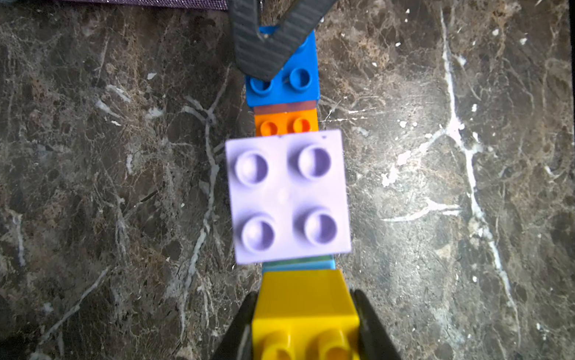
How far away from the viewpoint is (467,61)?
0.689 ft

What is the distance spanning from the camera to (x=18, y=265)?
0.770ft

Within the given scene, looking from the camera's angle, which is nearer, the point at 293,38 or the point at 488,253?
the point at 293,38

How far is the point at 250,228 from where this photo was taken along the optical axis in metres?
0.068

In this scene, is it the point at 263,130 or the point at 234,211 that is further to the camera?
the point at 263,130

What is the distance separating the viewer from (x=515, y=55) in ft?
0.683

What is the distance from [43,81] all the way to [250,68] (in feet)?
0.791

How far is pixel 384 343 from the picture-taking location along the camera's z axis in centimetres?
6.9

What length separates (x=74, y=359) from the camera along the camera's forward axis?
238 mm

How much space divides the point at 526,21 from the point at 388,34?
129mm

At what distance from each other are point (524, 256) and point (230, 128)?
28.8 cm

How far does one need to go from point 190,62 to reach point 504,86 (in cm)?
28.5

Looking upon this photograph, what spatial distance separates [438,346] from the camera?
22.8 cm

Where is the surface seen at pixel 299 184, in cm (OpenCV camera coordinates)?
(0.3, 0.1, 6.7)

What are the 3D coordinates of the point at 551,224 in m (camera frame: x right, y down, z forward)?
(0.242, 0.038, 0.217)

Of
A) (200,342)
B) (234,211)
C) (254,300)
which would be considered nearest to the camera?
(234,211)

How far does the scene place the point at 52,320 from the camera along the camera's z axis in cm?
23.7

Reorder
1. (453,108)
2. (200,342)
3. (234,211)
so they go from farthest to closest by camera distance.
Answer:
(200,342), (453,108), (234,211)

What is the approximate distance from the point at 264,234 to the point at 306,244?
0.012m

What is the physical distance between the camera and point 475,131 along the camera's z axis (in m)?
0.214

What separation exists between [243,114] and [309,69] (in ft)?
0.422

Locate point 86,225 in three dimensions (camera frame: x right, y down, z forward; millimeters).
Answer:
(-176, 36, 231)

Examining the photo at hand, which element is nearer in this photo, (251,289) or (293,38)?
(293,38)
